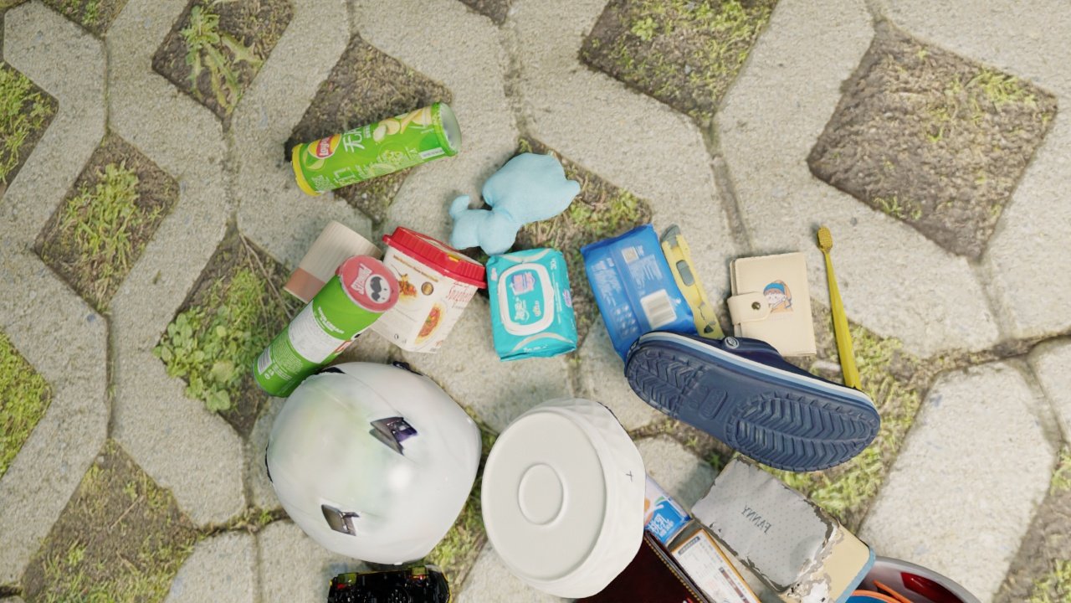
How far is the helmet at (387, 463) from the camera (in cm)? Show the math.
Edge pixels: (265, 461), (480, 461)
True size across the view ≈ 24.1 cm
Size in pixels = 480 - 265 = 215 px
Focal length ≈ 770 px
Distance = focal length · true size / size in pixels = 770 · 24.1 / 215 = 86.3 cm
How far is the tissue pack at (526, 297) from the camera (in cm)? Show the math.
Edge pixels: (525, 249), (537, 357)
True size across the view ≈ 12.7 cm
Size in pixels = √((537 - 525)² + (357 - 249)²) = 109 px
Distance = focal length · true size / size in pixels = 770 · 12.7 / 109 = 89.7 cm
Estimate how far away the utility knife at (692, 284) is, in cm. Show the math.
Edge pixels: (667, 228), (712, 339)
True size across the view ≈ 13.6 cm
Size in pixels = √((712 - 667)² + (339 - 228)²) = 120 px
Distance = focal length · true size / size in pixels = 770 · 13.6 / 120 = 87.3 cm
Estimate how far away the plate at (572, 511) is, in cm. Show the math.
Edge pixels: (562, 399), (562, 598)
True size across the view ≈ 20.6 cm
Size in pixels = 598 - 399 = 199 px
Distance = focal length · true size / size in pixels = 770 · 20.6 / 199 = 79.7 cm
